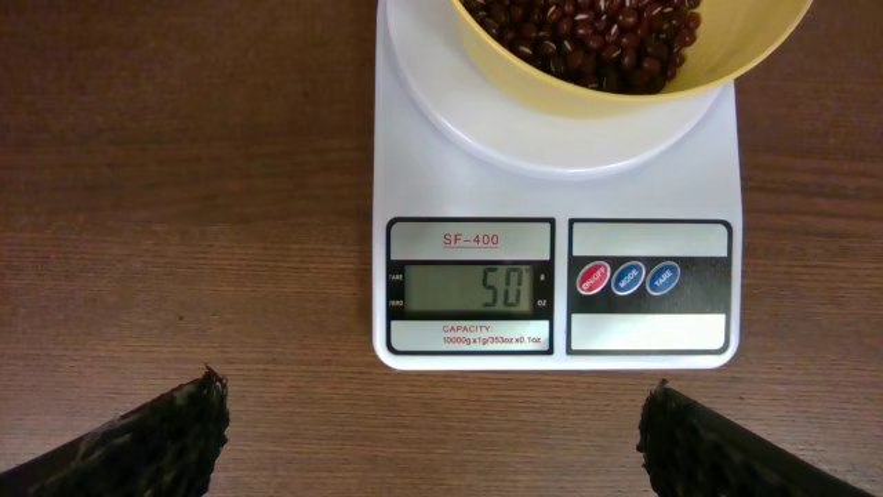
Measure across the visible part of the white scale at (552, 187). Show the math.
Real size ≈ 15.2 cm
Edge pixels: (374, 184), (740, 184)
Size in the image = 740 - 374 = 366 px
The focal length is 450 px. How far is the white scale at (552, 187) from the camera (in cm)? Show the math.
Depth = focal length · real size / size in the image = 450 · 15.2 / 366 = 18.7 cm
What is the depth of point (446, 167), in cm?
18.2
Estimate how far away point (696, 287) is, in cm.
18.4
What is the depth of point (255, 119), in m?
0.207
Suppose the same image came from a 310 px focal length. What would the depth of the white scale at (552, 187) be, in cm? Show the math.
Depth = focal length · real size / size in the image = 310 · 15.2 / 366 = 12.9 cm
